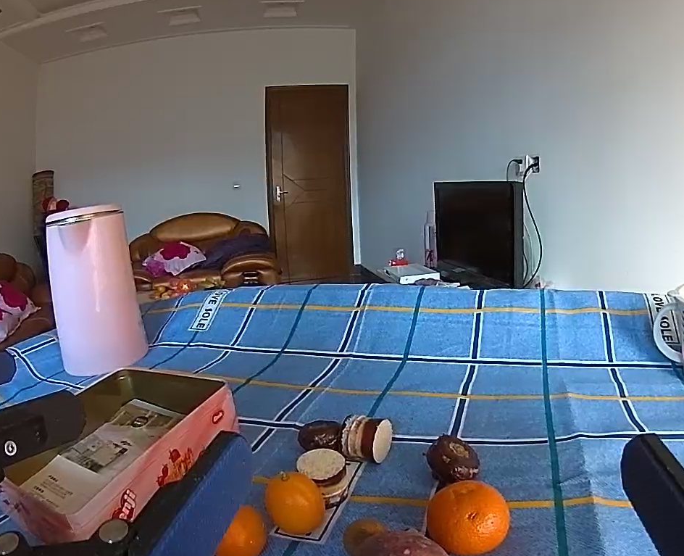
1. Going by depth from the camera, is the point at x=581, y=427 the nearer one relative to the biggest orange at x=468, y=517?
No
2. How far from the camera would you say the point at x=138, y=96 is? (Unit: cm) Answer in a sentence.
The z-distance from the camera to the point at x=138, y=96 is 393.8 cm.
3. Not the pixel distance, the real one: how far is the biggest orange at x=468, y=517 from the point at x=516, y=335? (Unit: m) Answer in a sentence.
A string stretched from the biggest orange at x=468, y=517 to the point at x=516, y=335 would measure 0.316 m.
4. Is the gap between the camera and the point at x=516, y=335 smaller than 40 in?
Yes
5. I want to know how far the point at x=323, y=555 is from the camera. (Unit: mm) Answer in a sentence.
From the lens, the point at x=323, y=555 is about 222 mm away.
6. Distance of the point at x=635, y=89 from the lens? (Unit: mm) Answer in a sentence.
From the viewpoint of this photo, the point at x=635, y=89 is 1111 mm away.
